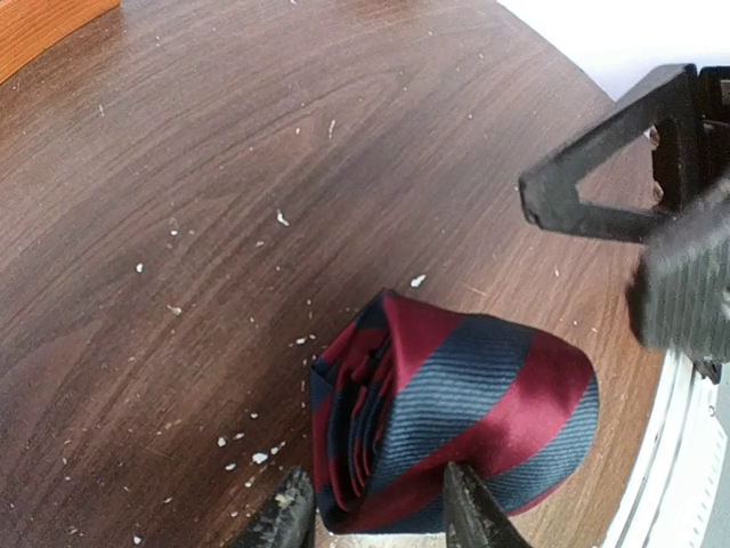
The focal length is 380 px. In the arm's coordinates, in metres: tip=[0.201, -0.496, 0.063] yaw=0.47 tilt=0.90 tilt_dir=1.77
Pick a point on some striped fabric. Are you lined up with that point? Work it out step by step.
Striped fabric: at (422, 387)
Where the gripper would land if lowered straight down: (379, 481)
Offset right in the picture ≈ 0.002 m
Offset up in the picture ≈ 0.022 m
Picture right, in the arm's axes = (cos(yaw), sin(yaw)) = (cos(0.47), sin(0.47)) = (0.892, 0.453)
Picture up, in the arm's axes = (-sin(yaw), cos(yaw)) = (-0.453, 0.892)
Move = offset right · picture right + offset up · picture up = 0.002 · (0.892, 0.453) + 0.022 · (-0.453, 0.892) = (-0.008, 0.021) m
Target = tip + move = (0.201, -0.496) + (-0.008, 0.021) = (0.193, -0.475) m
Distance to move = √((-0.008)² + 0.021²) = 0.022 m
Lined up (within 0.02 m)? 0.022 ≥ 0.02, so no
